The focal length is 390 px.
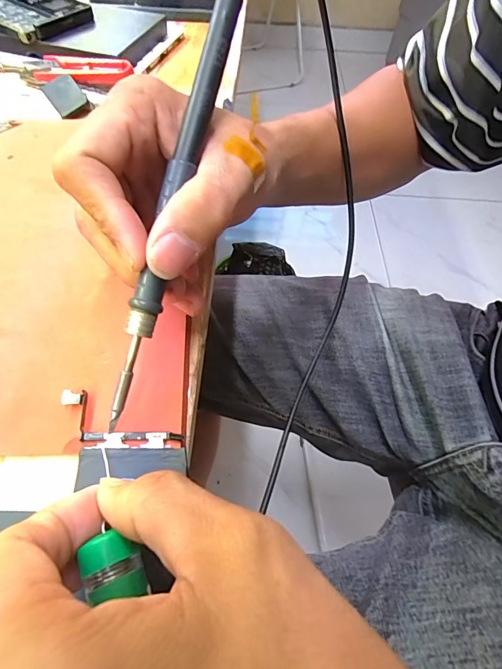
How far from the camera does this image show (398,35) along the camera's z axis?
59.23 inches

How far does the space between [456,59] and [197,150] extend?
222mm

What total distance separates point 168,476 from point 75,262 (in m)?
0.140

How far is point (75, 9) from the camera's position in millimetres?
323

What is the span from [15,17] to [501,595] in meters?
0.580

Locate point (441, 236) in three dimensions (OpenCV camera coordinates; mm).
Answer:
(549, -295, 1178)

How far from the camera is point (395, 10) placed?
5.516 ft

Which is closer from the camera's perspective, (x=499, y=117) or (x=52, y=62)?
(x=499, y=117)

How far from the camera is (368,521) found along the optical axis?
737mm

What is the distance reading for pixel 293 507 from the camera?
83.0 centimetres

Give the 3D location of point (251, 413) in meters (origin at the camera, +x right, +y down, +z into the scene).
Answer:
(-0.002, 0.094, 0.488)

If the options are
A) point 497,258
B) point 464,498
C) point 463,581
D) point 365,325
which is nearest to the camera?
point 463,581

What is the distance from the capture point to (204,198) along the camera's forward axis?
0.451 feet

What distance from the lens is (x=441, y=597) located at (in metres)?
0.272

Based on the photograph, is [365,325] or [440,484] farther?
[365,325]

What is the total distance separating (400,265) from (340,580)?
1.044m

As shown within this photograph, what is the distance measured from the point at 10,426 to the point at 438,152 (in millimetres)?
352

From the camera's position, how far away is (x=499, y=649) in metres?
0.248

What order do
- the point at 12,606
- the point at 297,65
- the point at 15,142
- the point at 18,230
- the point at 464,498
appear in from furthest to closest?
the point at 297,65 → the point at 464,498 → the point at 15,142 → the point at 18,230 → the point at 12,606

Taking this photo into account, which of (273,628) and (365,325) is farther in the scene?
(365,325)

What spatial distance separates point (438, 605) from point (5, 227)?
350mm

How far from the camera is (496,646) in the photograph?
24.9 centimetres

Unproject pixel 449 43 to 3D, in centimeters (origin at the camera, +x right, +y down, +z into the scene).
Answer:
(13.4, -20.1, 26.8)
